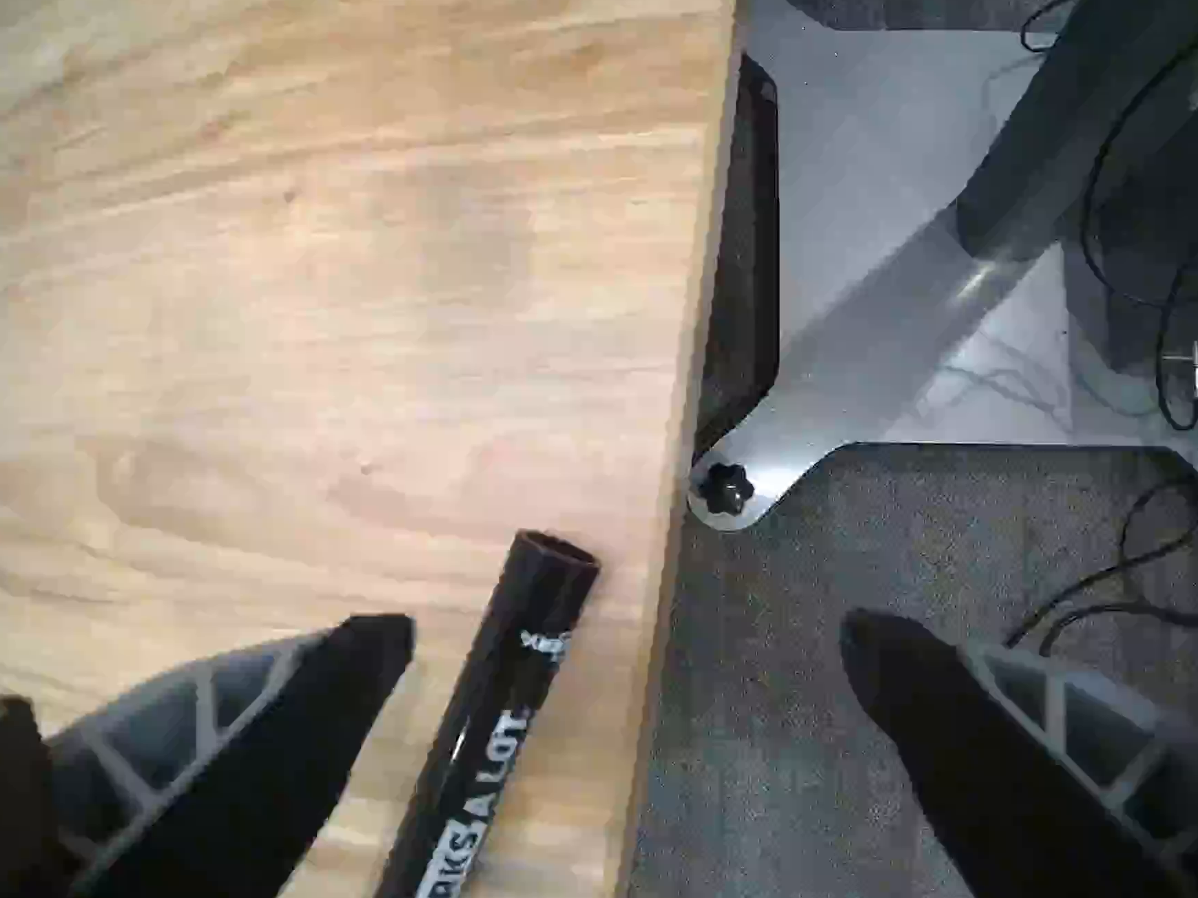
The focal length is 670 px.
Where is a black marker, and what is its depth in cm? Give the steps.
Pixel: (454, 828)
Edge pixels: (405, 812), (484, 845)
Apparent span = sqrt((484 - 405)**2 + (845 - 812)**2) = 86 px
Real span ~ 1.8 cm
Distance from the camera = focal length * real span / apparent span = 670 * 1.8 / 86 = 14.0 cm
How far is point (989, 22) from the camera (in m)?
0.863
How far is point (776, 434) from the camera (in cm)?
79.3
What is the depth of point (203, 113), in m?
0.179
